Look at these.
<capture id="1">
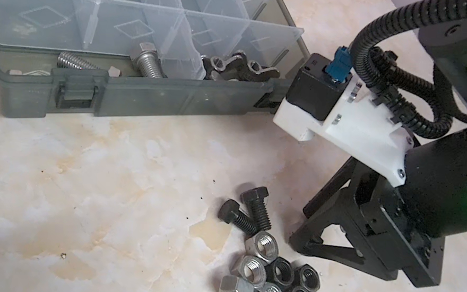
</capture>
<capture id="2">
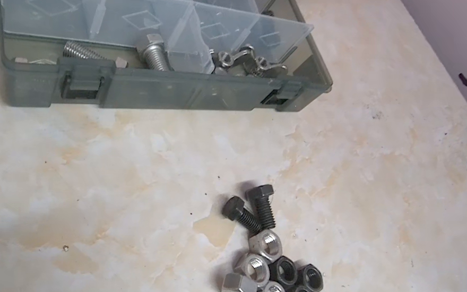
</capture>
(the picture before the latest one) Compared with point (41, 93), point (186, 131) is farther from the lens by 10.1cm.
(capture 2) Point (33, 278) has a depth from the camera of 19.3cm.
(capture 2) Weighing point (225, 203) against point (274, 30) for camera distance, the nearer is point (225, 203).
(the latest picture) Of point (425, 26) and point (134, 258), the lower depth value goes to point (134, 258).
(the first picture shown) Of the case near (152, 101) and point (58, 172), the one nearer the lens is point (58, 172).
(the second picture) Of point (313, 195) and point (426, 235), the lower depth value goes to point (313, 195).
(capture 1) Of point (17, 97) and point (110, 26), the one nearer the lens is point (17, 97).
